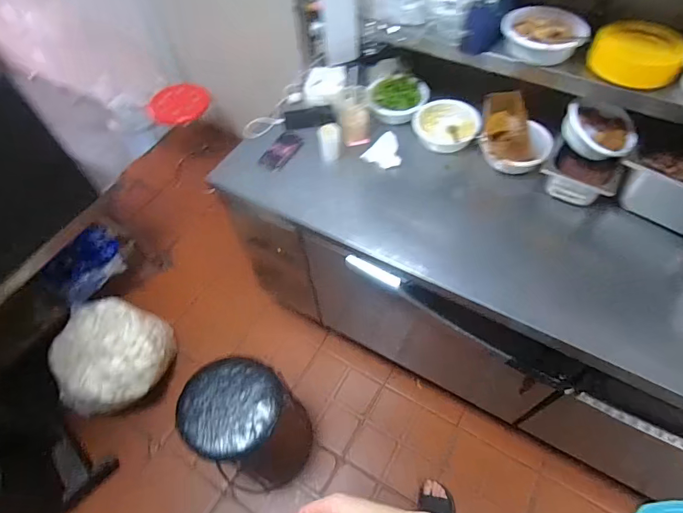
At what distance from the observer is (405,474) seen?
4.723ft

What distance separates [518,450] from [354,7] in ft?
4.607

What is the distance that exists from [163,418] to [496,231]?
4.316 feet

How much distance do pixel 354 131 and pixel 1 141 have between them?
0.987 metres

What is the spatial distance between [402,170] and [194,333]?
3.629ft

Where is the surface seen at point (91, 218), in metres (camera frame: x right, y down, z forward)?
(-0.908, -0.137, 1.536)

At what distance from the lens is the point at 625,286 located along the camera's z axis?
1.038 m

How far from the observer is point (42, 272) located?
145.8 cm

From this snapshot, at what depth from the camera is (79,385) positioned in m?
1.411

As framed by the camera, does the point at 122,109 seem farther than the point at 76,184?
Yes

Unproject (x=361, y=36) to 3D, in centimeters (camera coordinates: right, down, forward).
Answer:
(5.2, -54.9, 106.4)

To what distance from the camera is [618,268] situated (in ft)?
3.425

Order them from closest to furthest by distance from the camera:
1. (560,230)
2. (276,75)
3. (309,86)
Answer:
(560,230)
(309,86)
(276,75)

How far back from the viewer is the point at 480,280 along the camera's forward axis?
130.1 centimetres

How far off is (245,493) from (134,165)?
5.631 feet

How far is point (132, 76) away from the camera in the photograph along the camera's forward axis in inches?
94.60

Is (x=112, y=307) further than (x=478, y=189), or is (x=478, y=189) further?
(x=112, y=307)

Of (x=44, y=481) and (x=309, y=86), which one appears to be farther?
(x=44, y=481)

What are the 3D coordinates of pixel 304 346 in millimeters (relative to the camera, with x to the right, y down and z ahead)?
(-144, 361, 1646)

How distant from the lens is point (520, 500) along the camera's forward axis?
52.17 inches

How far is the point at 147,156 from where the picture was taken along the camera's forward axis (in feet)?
7.477

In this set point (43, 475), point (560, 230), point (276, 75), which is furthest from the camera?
point (276, 75)

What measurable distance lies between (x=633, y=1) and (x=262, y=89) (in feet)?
5.276
